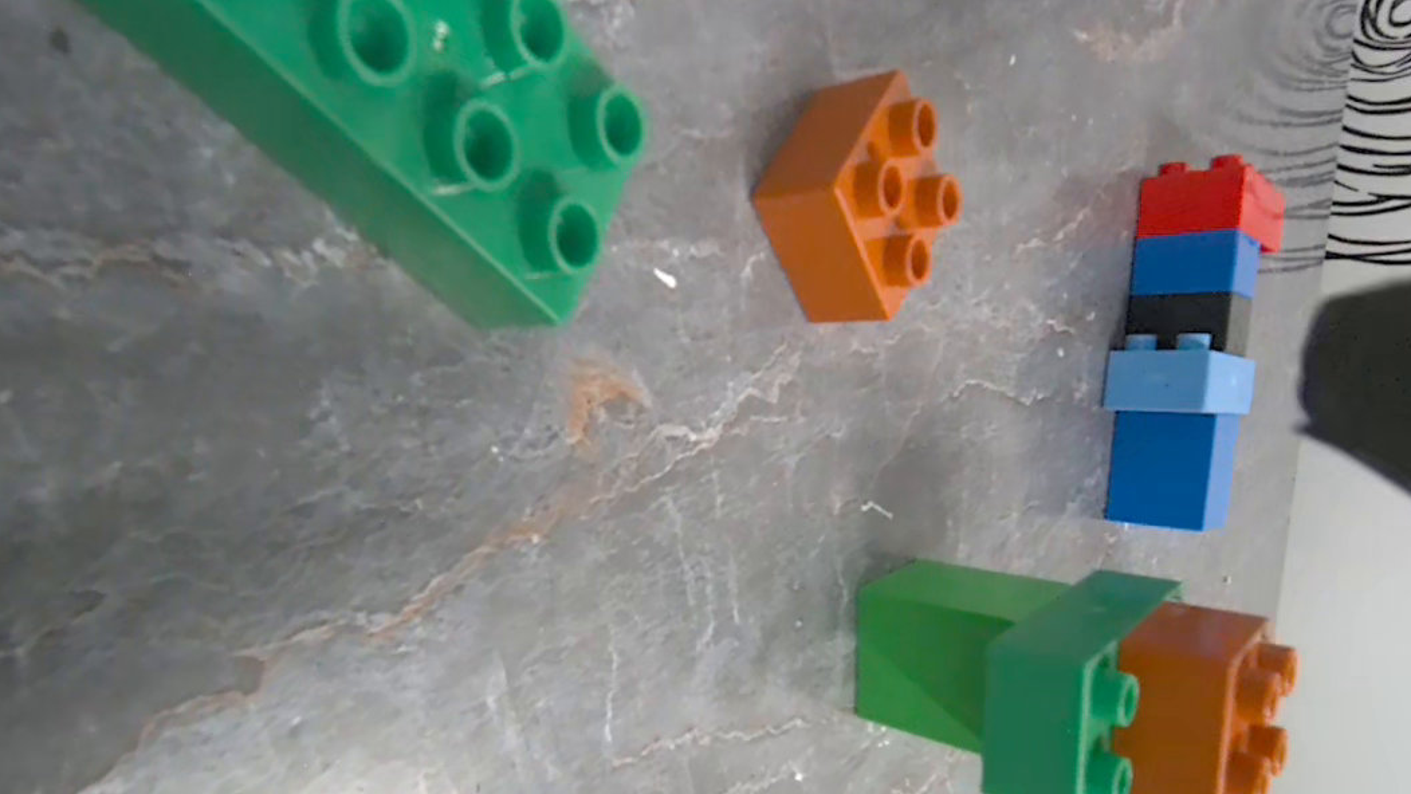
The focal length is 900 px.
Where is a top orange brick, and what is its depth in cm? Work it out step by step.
Location: (855, 199)
Endpoints: (823, 91), (894, 314)
Size in the image = sqrt((894 - 823)**2 + (314 - 91)**2) = 234 px
Actual size ~ 4.3 cm
Depth = focal length * actual size / size in the image = 900 * 4.3 / 234 = 16.5 cm
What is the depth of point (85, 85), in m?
0.096
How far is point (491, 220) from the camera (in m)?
0.110
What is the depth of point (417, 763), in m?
0.135
